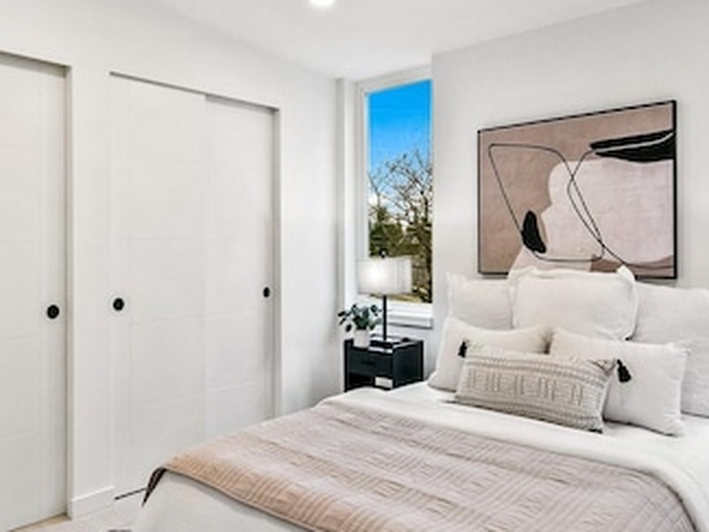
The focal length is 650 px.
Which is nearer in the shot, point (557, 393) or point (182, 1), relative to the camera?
point (557, 393)

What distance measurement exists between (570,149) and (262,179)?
1742mm

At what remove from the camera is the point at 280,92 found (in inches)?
157

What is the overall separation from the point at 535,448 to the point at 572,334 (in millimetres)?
760

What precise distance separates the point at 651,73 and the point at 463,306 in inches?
55.1

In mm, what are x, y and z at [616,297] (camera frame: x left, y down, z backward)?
(-1106, 138, -2853)

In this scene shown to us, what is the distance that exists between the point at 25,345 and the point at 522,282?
2.29 meters

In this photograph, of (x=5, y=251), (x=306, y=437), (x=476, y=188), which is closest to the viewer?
(x=306, y=437)

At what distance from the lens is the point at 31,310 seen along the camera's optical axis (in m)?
2.82

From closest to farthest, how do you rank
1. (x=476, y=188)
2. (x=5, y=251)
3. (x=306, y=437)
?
(x=306, y=437) < (x=5, y=251) < (x=476, y=188)

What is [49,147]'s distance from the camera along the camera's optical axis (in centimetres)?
289

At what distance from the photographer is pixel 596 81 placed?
3.34 metres

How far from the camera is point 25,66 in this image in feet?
9.21

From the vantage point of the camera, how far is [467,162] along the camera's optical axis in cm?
380

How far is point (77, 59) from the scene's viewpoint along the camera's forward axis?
9.58ft

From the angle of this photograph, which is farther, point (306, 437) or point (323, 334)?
point (323, 334)

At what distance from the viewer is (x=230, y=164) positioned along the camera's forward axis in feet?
12.3

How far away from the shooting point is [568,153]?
3.39 meters

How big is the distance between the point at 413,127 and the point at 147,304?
209 cm

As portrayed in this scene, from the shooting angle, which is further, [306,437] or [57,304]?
[57,304]

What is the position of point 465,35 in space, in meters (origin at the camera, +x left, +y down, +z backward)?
(-0.60, -1.25, -3.65)

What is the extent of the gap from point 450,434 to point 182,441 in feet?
5.85

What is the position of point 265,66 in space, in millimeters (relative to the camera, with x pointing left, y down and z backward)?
(538, -1180, -3885)
